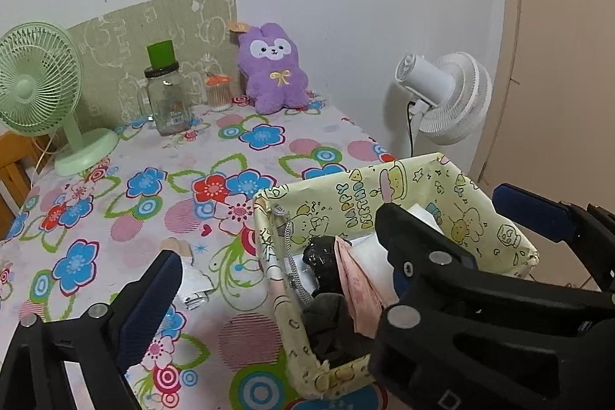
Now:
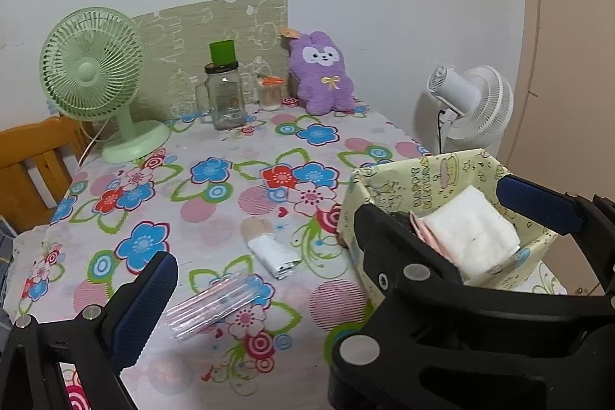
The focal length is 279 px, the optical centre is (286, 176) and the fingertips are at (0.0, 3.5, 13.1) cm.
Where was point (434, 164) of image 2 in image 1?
[370, 177]
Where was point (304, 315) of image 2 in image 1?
[212, 351]
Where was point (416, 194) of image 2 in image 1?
[348, 213]
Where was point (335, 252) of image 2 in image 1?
[255, 279]
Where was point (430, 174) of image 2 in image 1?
[366, 189]
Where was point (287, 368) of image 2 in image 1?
[192, 405]
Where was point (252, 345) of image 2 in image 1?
[159, 377]
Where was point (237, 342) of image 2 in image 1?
[146, 374]
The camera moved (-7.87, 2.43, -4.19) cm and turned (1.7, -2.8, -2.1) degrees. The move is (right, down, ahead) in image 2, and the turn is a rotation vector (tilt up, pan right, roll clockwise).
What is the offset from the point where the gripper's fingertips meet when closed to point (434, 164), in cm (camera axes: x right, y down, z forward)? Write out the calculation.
Match in image 1: (370, 177)
Lens distortion: too large to triangulate
Depth ≈ 27.9 cm
Right of the camera ≈ 16.5 cm
Down from the camera ≈ -1.3 cm
Offset = (right, down, depth) - fingertips = (16.5, -1.3, 27.9) - (0.0, 3.5, 13.1) = (16.5, -4.8, 14.8) cm
Would closing now pinch that exact spot? no
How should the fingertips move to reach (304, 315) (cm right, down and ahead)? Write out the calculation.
Match in image 1: (212, 351)
Lens distortion: too large to triangulate
Depth ≈ 24.6 cm
Right of the camera ≈ 1.8 cm
Down from the camera ≈ 13.5 cm
Offset = (right, down, depth) - fingertips = (1.8, 13.5, 24.6) - (0.0, 3.5, 13.1) = (1.8, 10.0, 11.5) cm
Would closing now pinch that exact spot? no
